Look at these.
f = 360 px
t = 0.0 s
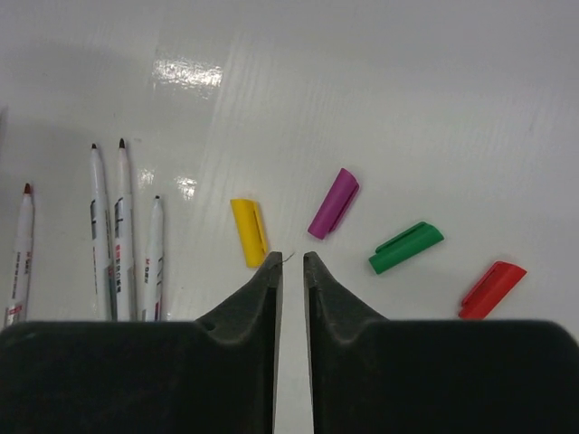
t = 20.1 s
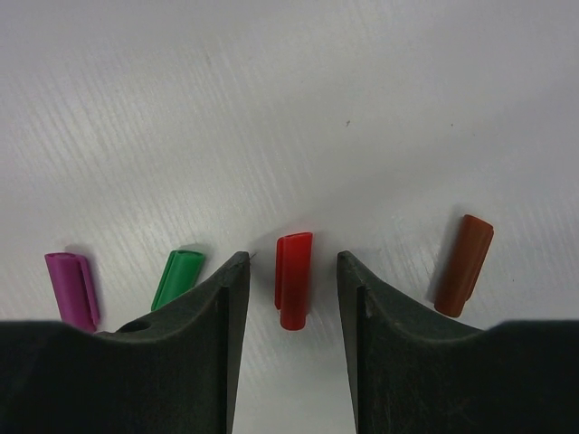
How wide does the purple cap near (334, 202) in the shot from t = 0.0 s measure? Approx. 1.4 centimeters
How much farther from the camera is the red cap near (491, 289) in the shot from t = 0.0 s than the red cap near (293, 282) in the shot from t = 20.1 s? 4.4 centimeters
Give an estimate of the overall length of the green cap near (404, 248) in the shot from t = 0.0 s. Approx. 4.1 centimeters
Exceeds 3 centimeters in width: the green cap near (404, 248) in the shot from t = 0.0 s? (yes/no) No
